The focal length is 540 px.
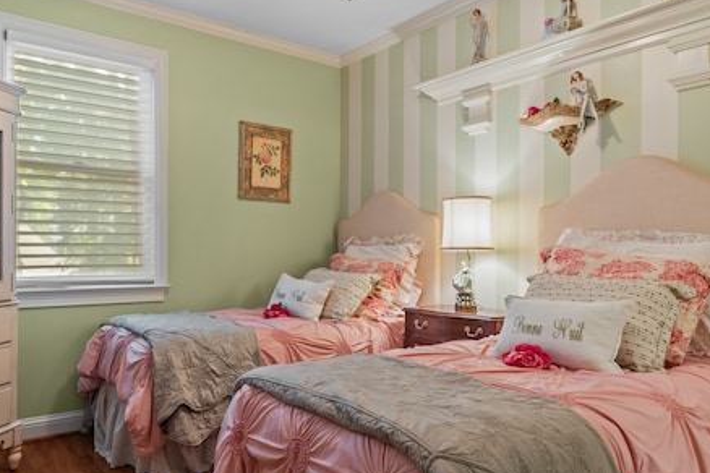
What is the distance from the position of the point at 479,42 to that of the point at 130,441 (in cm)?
305

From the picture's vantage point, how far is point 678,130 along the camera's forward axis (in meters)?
2.65

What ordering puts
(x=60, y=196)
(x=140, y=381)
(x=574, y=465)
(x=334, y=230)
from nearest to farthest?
(x=574, y=465) → (x=140, y=381) → (x=60, y=196) → (x=334, y=230)

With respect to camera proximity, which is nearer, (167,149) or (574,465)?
(574,465)

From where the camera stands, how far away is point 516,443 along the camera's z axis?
1234 millimetres

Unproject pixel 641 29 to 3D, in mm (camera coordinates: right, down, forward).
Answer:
(1339, -978, 2720)

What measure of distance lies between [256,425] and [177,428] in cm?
91

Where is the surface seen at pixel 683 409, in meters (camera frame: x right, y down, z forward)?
(0.96, 0.51, 1.69)

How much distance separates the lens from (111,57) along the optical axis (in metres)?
3.34

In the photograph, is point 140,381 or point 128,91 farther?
point 128,91

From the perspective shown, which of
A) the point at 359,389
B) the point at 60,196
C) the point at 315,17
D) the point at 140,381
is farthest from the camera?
the point at 315,17

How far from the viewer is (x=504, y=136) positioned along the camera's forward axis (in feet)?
11.0

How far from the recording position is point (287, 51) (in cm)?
420

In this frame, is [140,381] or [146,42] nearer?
[140,381]

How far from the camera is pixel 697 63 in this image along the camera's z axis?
258 centimetres

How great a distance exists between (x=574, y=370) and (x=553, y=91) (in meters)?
1.74

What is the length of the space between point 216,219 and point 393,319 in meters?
1.44

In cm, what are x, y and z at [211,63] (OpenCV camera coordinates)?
(-104, -124, 379)

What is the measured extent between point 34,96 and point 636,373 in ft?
11.0

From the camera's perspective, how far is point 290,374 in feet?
5.60

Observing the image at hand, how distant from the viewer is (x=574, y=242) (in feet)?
8.97

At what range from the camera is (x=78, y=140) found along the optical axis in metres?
3.23

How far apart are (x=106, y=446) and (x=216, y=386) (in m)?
0.82
